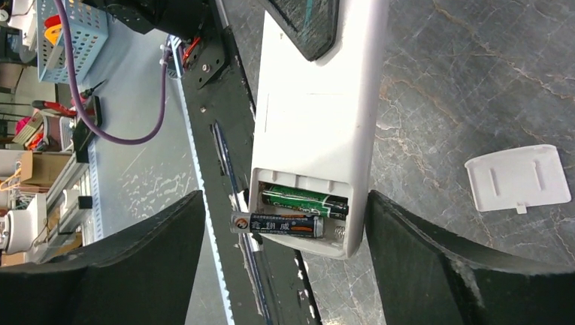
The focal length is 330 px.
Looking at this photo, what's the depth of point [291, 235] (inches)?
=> 6 inches
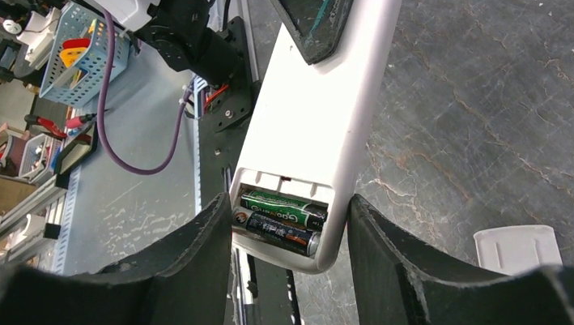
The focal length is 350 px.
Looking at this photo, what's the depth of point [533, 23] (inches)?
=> 11 inches
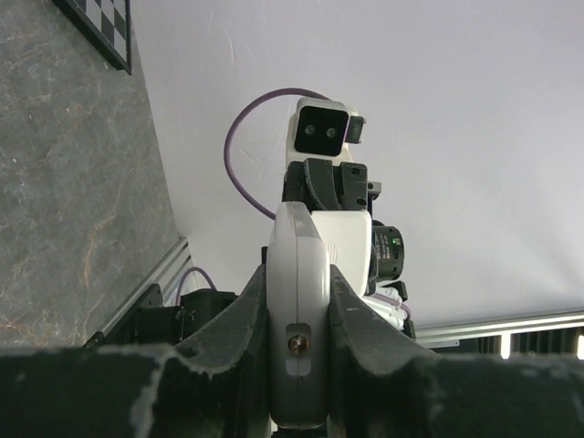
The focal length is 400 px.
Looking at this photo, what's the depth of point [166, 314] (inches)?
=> 22 inches
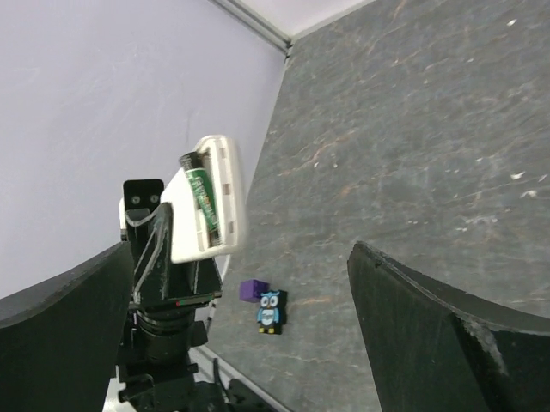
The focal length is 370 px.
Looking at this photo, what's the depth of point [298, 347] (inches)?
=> 22 inches
